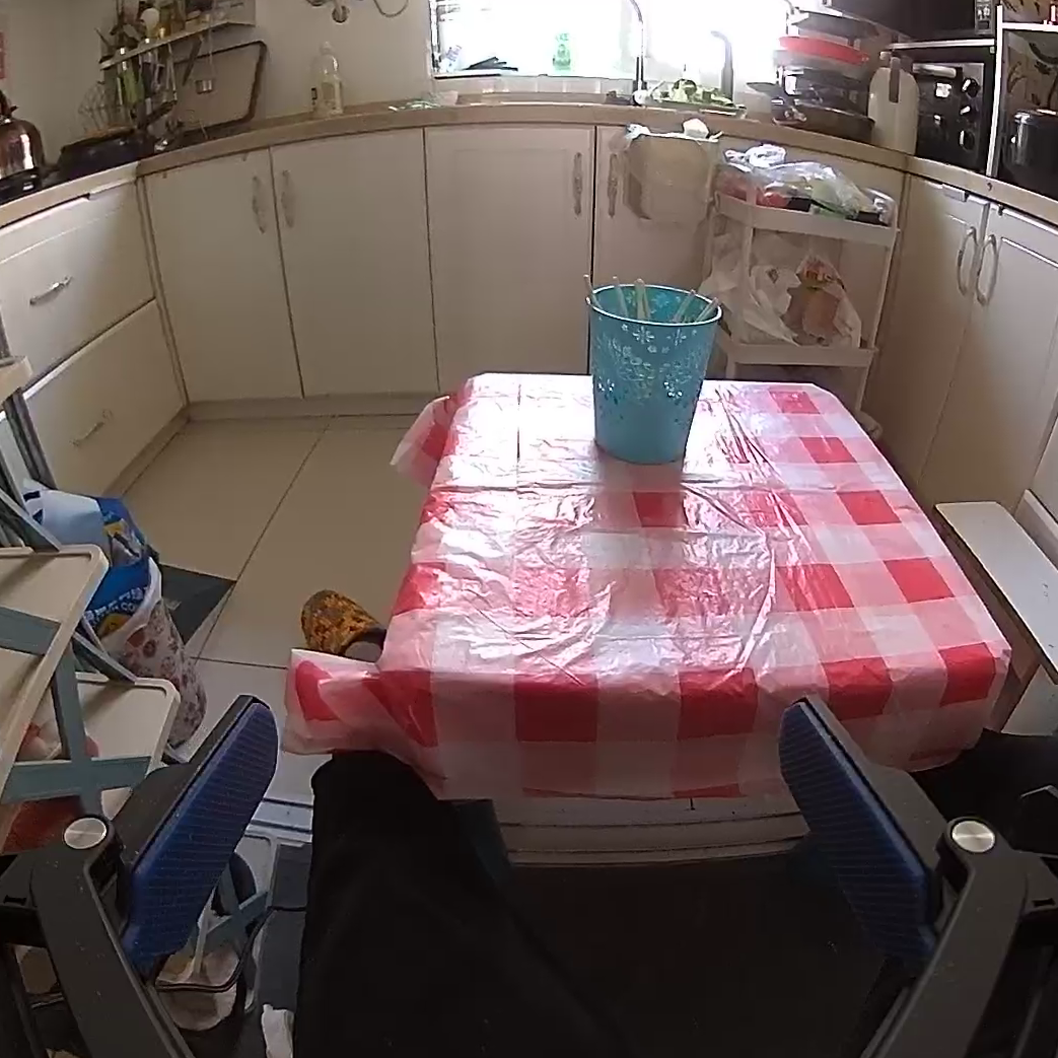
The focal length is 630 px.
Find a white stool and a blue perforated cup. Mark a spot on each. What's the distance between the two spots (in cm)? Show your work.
White stool: at (1027, 588), depth ≈ 69.5 cm
Blue perforated cup: at (651, 375), depth ≈ 57.0 cm
Gap in the image plane ≈ 66.2 cm
Depth gap = 69.5 − 57.0 = 12.5 cm
Total distance = √(gap in the image plane² + depth gap²) = √(66.2² + 12.5²) = 67.4 cm
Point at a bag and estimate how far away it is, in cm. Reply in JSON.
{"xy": [124, 568], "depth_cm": 65.4}
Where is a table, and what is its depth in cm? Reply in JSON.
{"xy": [692, 598], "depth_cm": 47.3}
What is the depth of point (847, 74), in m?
1.12
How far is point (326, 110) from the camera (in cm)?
145.7
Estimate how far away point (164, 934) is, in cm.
6.1
